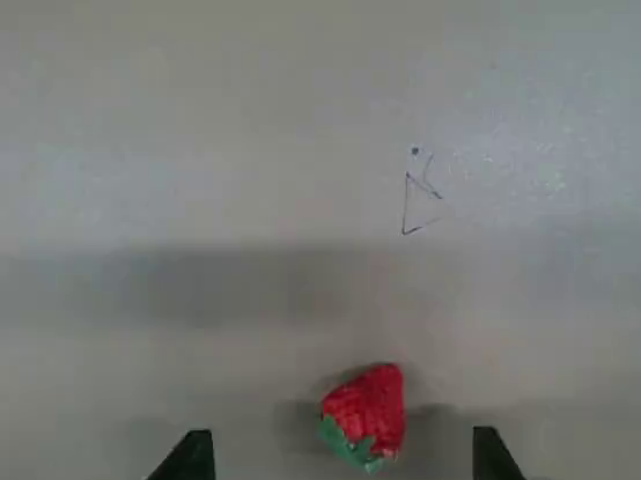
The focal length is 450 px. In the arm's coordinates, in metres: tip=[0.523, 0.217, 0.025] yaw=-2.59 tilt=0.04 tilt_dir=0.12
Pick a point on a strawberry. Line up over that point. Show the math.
Strawberry: pixel (365, 418)
Where the gripper would land: (347, 431)
Gap right in the picture ~ 0.006 m
Gap up in the picture ~ 0.006 m
Picture right, in the arm's axes = (cos(yaw), sin(yaw)) = (cos(-2.59), sin(-2.59)) = (-0.852, -0.524)
Picture up, in the arm's axes = (-sin(yaw), cos(yaw)) = (0.524, -0.852)
Move = gap right * picture right + gap up * picture up = 0.006 * (-0.852, -0.524) + 0.006 * (0.524, -0.852) = (-0.002, -0.008) m
New position = tip + move = (0.523, 0.217) + (-0.002, -0.008) = (0.521, 0.209) m
Distance to move = sqrt((-0.002)**2 + (-0.008)**2) = 0.008 m
Lined up already (within 0.02 m)? 0.008 < 0.02, so yes
